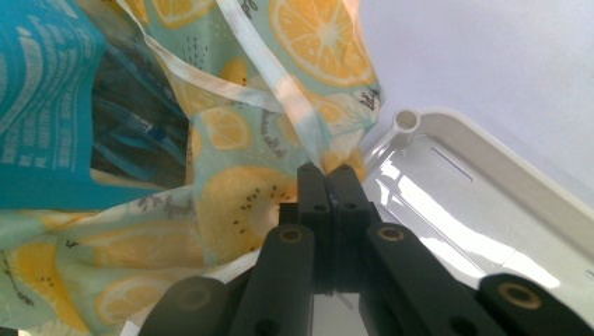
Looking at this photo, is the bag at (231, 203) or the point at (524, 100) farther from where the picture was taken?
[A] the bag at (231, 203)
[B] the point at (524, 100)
B
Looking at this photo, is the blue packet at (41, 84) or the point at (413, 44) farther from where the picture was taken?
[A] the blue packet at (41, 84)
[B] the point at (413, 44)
B
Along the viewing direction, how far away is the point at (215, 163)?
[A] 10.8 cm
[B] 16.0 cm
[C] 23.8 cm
A
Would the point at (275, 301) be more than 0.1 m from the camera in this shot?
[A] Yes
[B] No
B
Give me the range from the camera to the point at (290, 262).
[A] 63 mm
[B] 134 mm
A
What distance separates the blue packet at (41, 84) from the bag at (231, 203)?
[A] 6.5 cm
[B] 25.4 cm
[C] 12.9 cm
A
